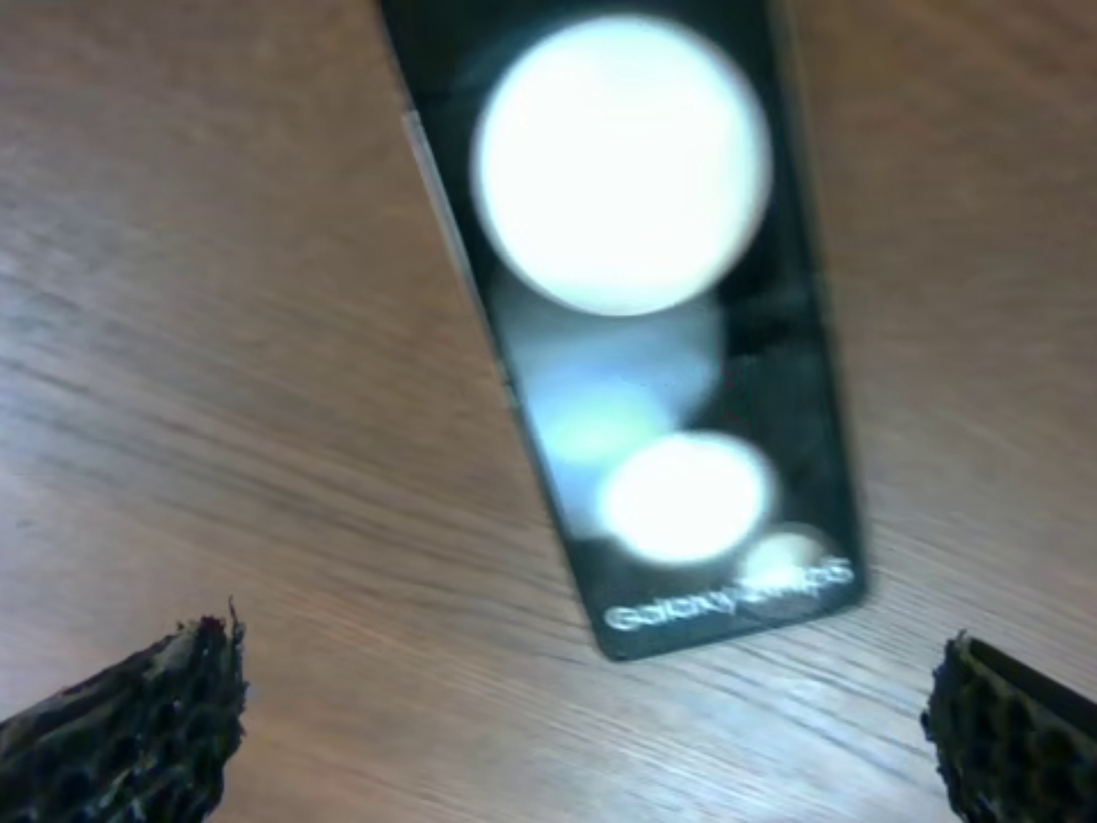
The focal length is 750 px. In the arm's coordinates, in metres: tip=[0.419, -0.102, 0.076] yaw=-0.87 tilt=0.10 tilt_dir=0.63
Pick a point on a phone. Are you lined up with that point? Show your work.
Phone: at (636, 344)
Going straight down, the gripper lands at: (596, 440)
Gap right in the image ≈ 0.008 m
Gap up in the image ≈ 0.023 m
Image right, in the arm's axes = (cos(yaw), sin(yaw)) = (cos(-0.87), sin(-0.87)) = (0.645, -0.764)
Image up, in the arm's axes = (-sin(yaw), cos(yaw)) = (0.764, 0.645)
Move = gap right * image right + gap up * image up = 0.008 * (0.645, -0.764) + 0.023 * (0.764, 0.645) = (0.023, 0.009) m
Goal = tip + move = (0.419, -0.102) + (0.023, 0.009) = (0.442, -0.093) m
Distance to move = sqrt(0.023^2 + 0.009^2) = 0.025 m
Lined up (within 0.02 m)? 0.025 >= 0.02, so no
